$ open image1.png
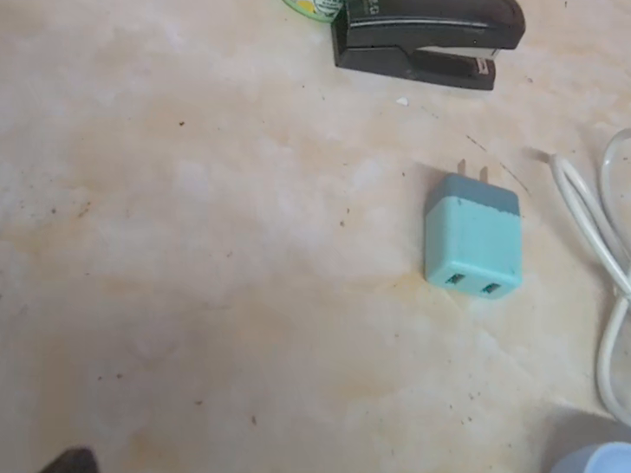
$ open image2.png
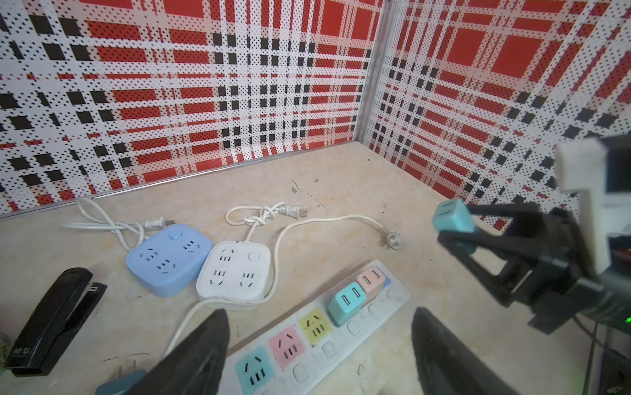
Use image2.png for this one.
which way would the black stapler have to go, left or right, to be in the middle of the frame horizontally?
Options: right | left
right
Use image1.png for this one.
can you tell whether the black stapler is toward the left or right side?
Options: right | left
right
